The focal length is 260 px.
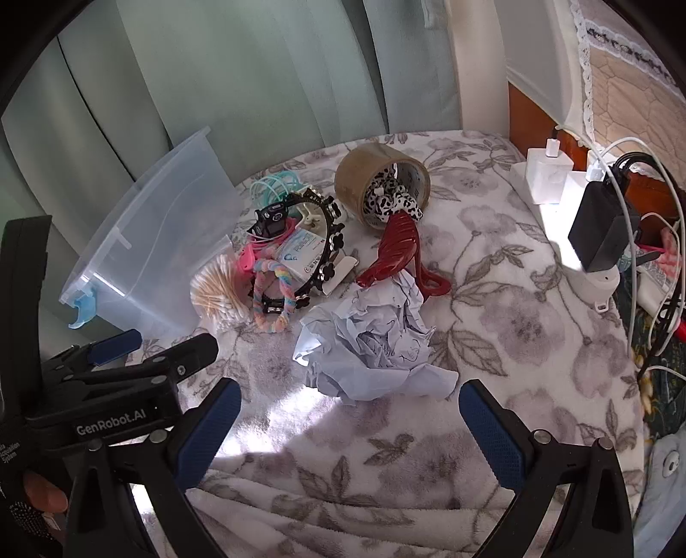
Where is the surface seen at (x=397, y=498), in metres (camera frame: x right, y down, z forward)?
(0.033, 0.129, 0.134)

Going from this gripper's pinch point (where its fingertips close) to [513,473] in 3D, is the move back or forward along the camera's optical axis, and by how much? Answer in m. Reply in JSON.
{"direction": "back", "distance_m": 0.073}

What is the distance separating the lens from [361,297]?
0.153 meters

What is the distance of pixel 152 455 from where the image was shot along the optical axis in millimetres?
51

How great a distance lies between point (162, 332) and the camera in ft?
0.955

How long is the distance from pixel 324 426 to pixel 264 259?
16.4cm

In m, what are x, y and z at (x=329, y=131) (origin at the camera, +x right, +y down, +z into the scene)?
(-0.030, -0.287, 0.375)

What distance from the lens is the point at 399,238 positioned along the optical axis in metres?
0.193

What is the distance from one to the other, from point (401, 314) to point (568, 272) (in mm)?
169

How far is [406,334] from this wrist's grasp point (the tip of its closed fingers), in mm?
45

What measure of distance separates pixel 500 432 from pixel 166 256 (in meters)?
0.328

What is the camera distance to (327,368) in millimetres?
148

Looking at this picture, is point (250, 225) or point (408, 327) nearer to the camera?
point (408, 327)

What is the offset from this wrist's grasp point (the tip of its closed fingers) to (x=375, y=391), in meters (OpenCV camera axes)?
(0.015, 0.017, 0.020)

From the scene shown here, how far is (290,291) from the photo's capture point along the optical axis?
0.223 metres

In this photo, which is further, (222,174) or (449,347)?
(222,174)

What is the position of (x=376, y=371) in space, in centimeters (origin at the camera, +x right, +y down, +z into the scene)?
(1.6, 3.9, 14.3)

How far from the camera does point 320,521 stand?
0.120 m

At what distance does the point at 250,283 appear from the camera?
0.263 meters

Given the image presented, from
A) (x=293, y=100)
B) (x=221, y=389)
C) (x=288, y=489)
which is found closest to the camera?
(x=221, y=389)

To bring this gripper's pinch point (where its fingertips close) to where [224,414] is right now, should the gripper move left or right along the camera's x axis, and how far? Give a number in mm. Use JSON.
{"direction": "left", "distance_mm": 49}

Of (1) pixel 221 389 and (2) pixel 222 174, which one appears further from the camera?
(2) pixel 222 174

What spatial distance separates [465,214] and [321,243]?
0.155 m

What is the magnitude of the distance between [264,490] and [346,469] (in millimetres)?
65

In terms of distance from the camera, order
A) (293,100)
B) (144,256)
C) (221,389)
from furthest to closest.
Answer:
(293,100)
(144,256)
(221,389)

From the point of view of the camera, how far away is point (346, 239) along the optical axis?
0.282 metres

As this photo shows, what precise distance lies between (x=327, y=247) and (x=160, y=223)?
0.199m
